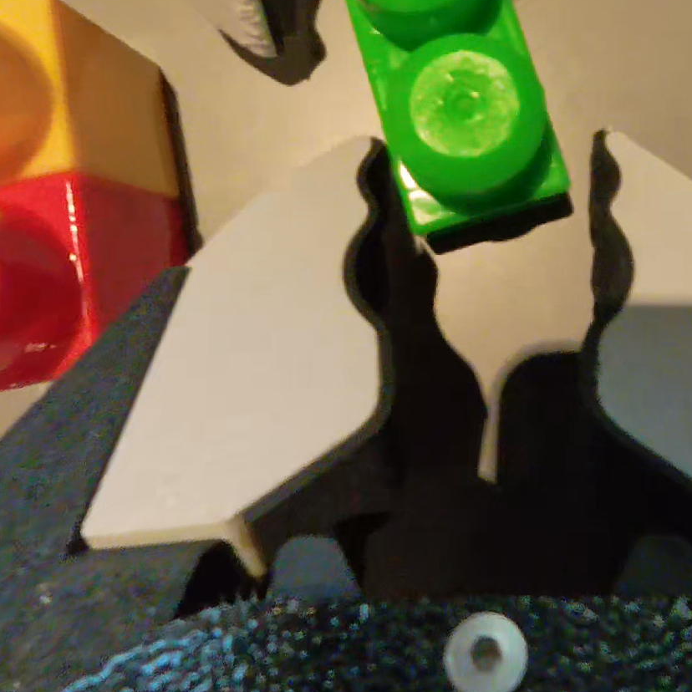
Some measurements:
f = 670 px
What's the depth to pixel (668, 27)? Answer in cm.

12.6 centimetres

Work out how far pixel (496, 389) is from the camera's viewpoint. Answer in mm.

141 millimetres

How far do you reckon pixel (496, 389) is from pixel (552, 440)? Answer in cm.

1.6 centimetres

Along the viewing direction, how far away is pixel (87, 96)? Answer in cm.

12.3 centimetres

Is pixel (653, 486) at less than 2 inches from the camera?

No

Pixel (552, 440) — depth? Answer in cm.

14.0 centimetres

